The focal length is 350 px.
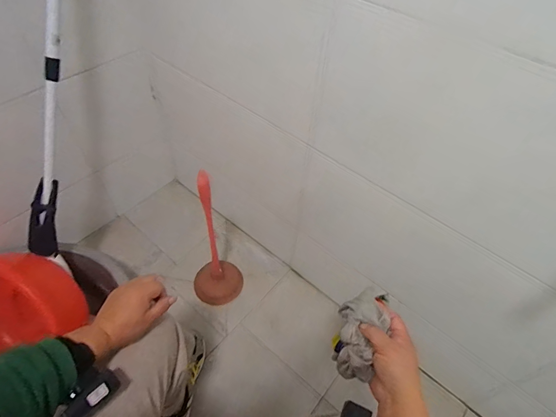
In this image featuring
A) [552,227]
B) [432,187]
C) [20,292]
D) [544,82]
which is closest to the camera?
[544,82]

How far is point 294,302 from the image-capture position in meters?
1.017

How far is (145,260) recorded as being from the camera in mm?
1072

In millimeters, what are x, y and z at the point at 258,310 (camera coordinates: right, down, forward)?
(-56, 298, 1011)

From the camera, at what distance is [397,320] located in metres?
0.480

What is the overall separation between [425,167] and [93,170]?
91.8cm

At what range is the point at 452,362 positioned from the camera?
2.533 ft

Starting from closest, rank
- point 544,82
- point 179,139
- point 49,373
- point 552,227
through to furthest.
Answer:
point 49,373, point 544,82, point 552,227, point 179,139

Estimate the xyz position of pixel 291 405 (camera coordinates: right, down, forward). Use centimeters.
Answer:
(3.4, 49.5, 87.3)

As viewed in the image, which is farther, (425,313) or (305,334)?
(305,334)

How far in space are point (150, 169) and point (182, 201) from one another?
0.167 metres

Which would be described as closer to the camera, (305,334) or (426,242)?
(426,242)

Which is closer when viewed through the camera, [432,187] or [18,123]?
[432,187]

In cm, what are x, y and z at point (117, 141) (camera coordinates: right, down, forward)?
(-48.7, -20.5, 105.5)

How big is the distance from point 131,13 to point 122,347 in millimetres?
772

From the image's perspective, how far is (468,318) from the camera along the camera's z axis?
2.262ft

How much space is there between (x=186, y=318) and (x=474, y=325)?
73.3 centimetres

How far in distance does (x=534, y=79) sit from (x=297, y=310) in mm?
771

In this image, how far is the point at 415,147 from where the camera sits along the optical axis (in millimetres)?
631

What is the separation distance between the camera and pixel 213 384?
902mm

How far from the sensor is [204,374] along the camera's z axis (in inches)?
35.88

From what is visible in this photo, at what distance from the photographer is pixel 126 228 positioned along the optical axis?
1.119m

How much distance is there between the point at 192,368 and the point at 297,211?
18.50 inches
